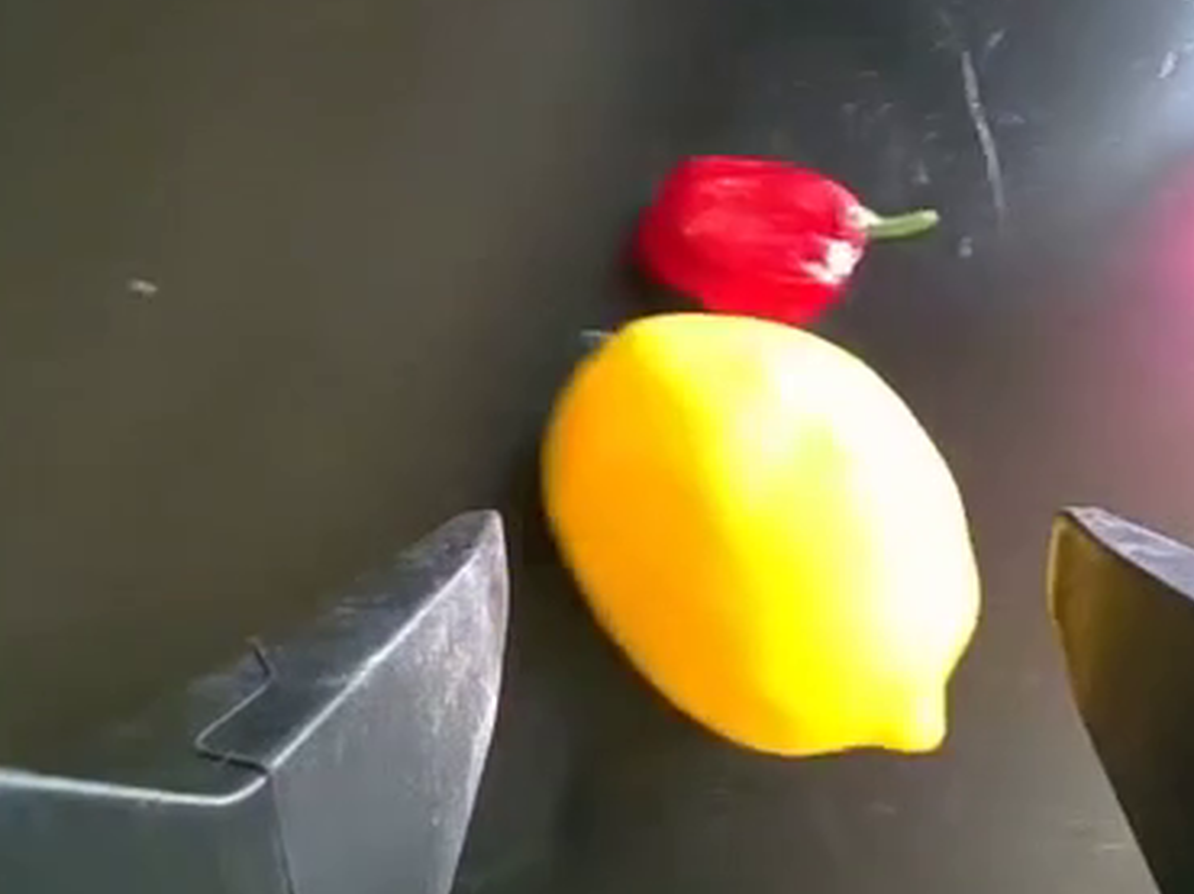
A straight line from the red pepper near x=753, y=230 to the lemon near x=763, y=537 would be 2.4 inches long.
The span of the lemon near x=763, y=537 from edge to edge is 2.3 inches.
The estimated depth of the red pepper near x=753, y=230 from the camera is 6.9 inches.
